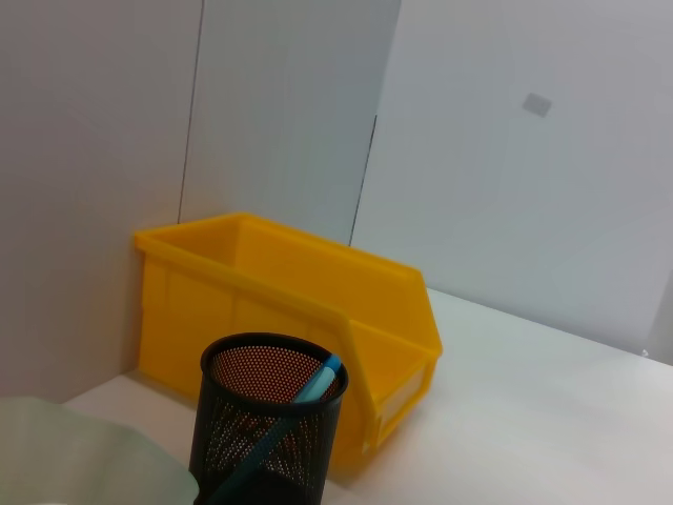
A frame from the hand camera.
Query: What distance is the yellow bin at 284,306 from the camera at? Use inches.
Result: 17.0
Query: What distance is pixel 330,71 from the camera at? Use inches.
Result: 27.7
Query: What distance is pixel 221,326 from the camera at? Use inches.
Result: 18.3
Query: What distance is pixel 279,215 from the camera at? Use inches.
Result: 27.4
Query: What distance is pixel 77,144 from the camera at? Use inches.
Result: 16.2
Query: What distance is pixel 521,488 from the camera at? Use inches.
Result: 18.6
